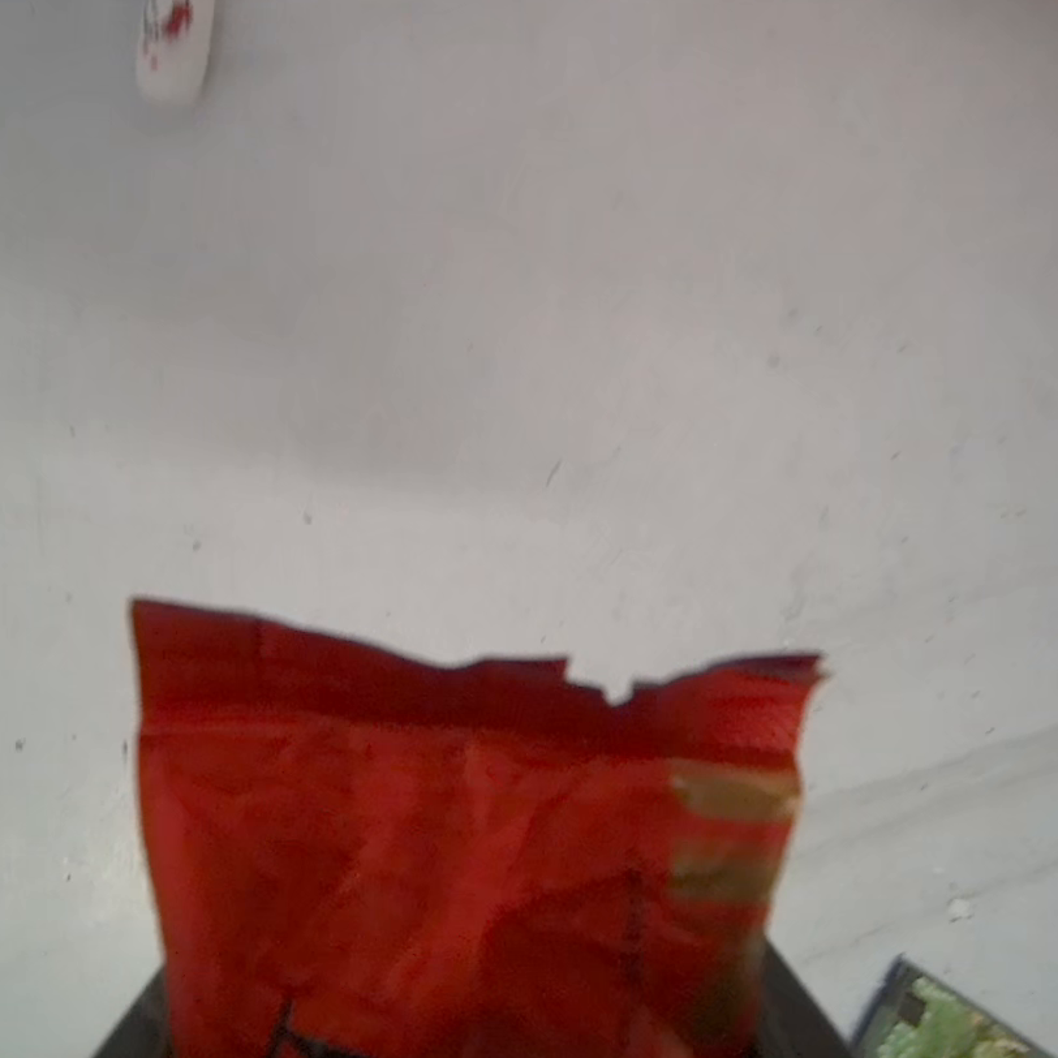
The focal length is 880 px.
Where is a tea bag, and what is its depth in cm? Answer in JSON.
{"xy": [465, 889], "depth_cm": 6.6}
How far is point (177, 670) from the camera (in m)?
0.065
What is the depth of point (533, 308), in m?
0.232
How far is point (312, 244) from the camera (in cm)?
21.8
